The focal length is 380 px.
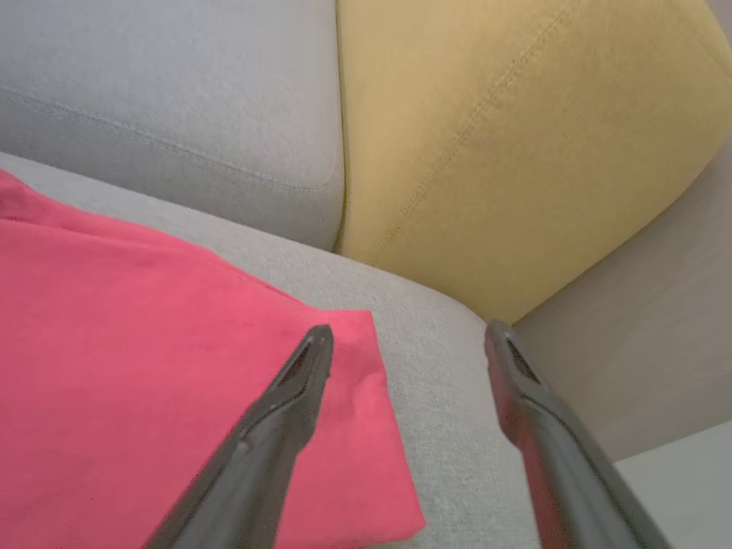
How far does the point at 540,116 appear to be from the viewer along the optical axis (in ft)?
1.071

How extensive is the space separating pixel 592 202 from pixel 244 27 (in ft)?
1.748

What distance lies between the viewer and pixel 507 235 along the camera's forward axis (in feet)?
1.389

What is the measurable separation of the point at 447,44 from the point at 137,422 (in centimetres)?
39.9

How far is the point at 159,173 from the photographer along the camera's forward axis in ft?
1.266

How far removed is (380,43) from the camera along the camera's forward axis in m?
0.569

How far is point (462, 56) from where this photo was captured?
35.0cm

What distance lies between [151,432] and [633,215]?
1.625ft

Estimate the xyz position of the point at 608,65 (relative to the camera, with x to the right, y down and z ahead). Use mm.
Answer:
(201, -174, 302)

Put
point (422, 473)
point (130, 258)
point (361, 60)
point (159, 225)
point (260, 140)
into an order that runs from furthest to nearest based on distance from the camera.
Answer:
1. point (361, 60)
2. point (260, 140)
3. point (159, 225)
4. point (422, 473)
5. point (130, 258)

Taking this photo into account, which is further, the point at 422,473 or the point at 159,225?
the point at 159,225

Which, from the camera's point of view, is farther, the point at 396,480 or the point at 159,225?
the point at 159,225

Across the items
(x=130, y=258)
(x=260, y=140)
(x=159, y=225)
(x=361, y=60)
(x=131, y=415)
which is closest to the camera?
(x=131, y=415)

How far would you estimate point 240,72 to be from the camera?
19.49 inches

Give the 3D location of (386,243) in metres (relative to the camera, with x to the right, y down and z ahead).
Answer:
(0.024, -0.036, 0.446)

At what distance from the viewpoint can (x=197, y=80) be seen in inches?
17.34

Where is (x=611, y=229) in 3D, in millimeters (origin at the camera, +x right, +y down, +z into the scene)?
(294, -55, 429)

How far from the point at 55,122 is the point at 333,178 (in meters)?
0.269

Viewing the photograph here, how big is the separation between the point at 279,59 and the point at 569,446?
2.087ft

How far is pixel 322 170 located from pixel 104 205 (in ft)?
0.825

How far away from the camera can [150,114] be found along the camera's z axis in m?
0.386

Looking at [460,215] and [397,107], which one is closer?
[460,215]

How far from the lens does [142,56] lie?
1.372 ft
